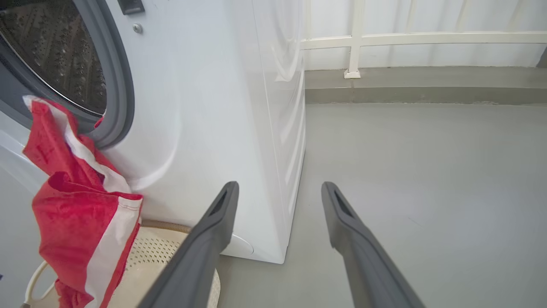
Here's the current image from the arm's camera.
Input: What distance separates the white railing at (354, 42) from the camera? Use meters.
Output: approx. 0.934 m
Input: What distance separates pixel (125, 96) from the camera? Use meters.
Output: approx. 0.236 m
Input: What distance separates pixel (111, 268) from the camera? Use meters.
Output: approx. 0.306 m
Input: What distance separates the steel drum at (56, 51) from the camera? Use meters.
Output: approx. 0.460 m
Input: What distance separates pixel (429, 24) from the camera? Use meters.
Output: approx. 0.915 m
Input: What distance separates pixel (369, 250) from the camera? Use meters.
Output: approx. 0.069 m
